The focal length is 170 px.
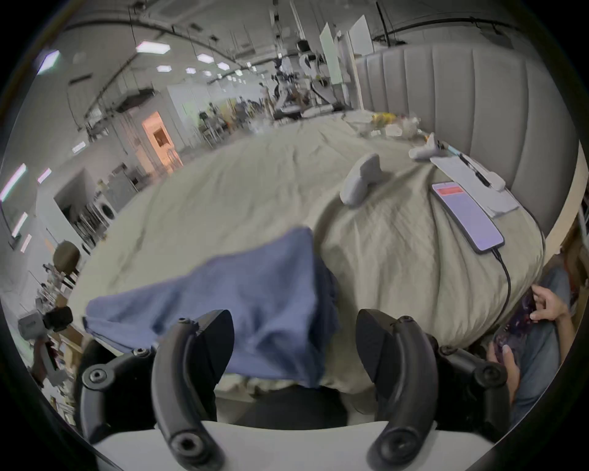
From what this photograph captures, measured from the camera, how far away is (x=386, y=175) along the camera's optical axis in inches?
12.46

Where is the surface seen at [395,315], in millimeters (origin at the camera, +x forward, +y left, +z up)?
(149, -104, -83)

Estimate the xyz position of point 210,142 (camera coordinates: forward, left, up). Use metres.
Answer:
(4.638, 2.676, 2.995)

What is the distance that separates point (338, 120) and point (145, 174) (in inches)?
297.96

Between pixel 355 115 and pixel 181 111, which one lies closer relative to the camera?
pixel 355 115

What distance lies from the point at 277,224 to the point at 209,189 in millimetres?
338

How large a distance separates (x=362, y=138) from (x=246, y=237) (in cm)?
46.9

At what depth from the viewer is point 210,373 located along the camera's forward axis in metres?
0.064

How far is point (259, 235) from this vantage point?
0.290 metres

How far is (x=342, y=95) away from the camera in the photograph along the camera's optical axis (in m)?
3.140

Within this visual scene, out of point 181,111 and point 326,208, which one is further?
point 181,111

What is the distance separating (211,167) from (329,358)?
0.782 m

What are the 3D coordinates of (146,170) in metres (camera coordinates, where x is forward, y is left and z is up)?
(4.851, 5.761, 2.552)

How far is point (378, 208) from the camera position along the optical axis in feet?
0.855

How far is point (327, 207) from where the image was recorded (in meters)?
0.285

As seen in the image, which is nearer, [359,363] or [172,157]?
[359,363]

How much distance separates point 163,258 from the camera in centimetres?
32.3

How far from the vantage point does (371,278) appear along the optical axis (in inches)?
7.40

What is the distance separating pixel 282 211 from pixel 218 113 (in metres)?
6.766

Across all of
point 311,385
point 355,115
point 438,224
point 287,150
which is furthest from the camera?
point 355,115

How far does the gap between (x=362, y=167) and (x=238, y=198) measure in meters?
0.286

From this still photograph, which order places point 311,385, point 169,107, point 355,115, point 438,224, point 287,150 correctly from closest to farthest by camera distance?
point 311,385 → point 438,224 → point 287,150 → point 355,115 → point 169,107

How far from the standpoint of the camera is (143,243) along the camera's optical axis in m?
0.402
